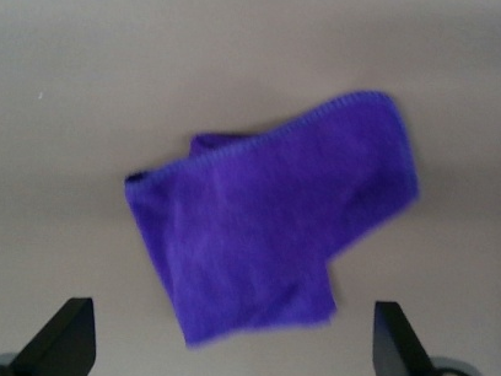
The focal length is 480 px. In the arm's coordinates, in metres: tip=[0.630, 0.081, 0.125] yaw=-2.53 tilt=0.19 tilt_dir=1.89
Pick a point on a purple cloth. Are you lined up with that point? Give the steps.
Purple cloth: pixel (244, 221)
Spot straight below the gripper: (259, 195)
Gap right in the image ~ -0.007 m
Gap up in the image ~ -0.016 m
Image right, in the arm's axes = (cos(yaw), sin(yaw)) = (cos(-2.53), sin(-2.53)) = (-0.819, -0.574)
Image up, in the arm's axes = (-sin(yaw), cos(yaw)) = (0.574, -0.819)
Move = gap right * image right + gap up * image up = -0.007 * (-0.819, -0.574) + (-0.016) * (0.574, -0.819) = (-0.003, 0.017) m
Target = tip + move = (0.630, 0.081) + (-0.003, 0.017) = (0.627, 0.098) m
Length of the move = sqrt((-0.003)**2 + 0.017**2) = 0.017 m
Lined up (within 0.02 m)? 0.017 < 0.02, so yes
